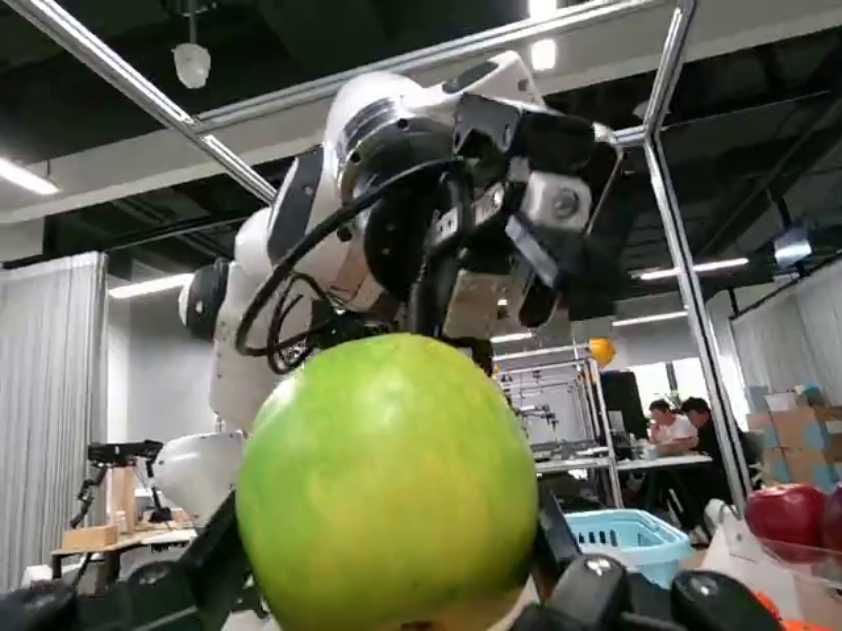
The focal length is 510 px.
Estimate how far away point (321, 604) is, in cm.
10.2
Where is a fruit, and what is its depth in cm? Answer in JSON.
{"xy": [387, 489], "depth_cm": 10.5}
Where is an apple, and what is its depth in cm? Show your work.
Location: (784, 513)
Edges: (786, 484), (786, 560)
Apparent span = 560 - 484 = 76 px
Actual span ≈ 7.3 cm
Distance from the camera = focal length · actual span / apparent span = 510 · 7.3 / 76 = 49.0 cm
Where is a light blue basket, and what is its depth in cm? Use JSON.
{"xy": [653, 535], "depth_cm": 78.6}
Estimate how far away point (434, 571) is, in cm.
10.3
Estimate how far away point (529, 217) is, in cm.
17.9
